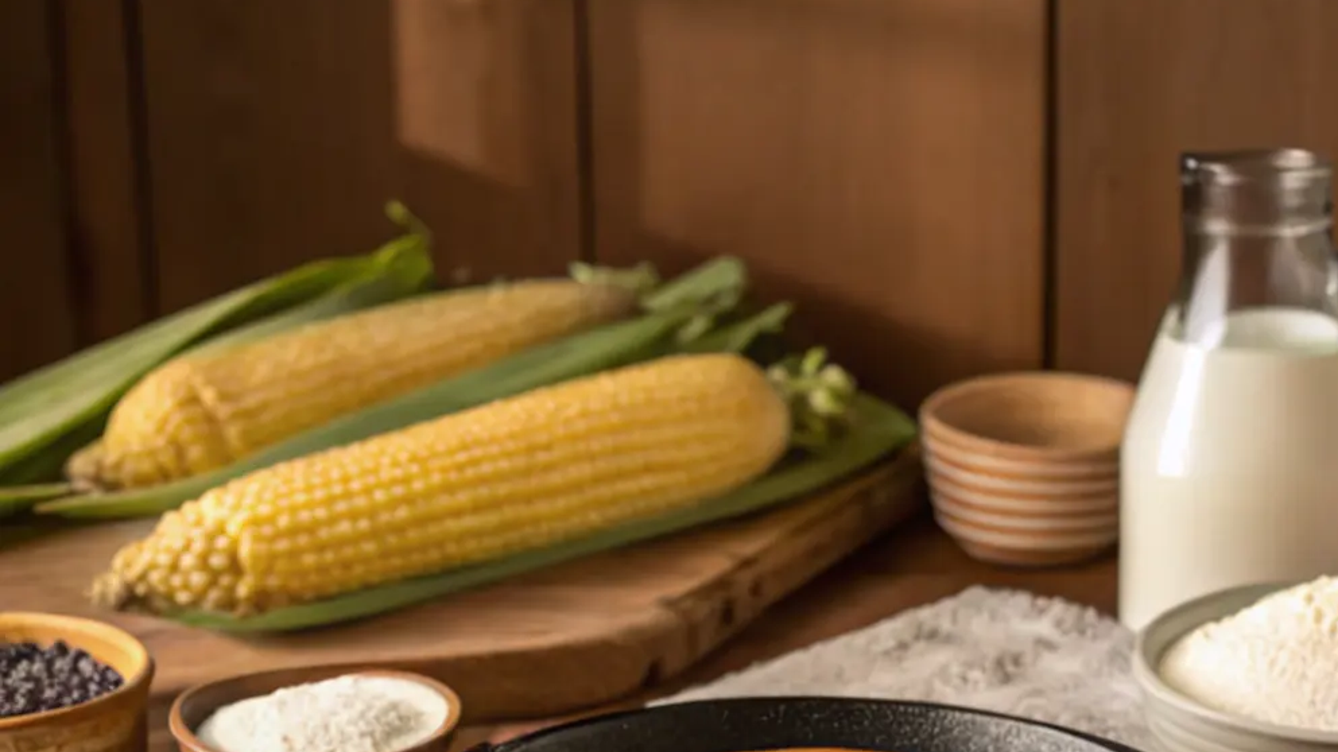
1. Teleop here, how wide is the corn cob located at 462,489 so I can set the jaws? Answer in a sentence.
I'd estimate 4.8 centimeters.
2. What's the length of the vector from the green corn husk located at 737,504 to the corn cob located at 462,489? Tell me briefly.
Around 11.6 centimeters, point to point.
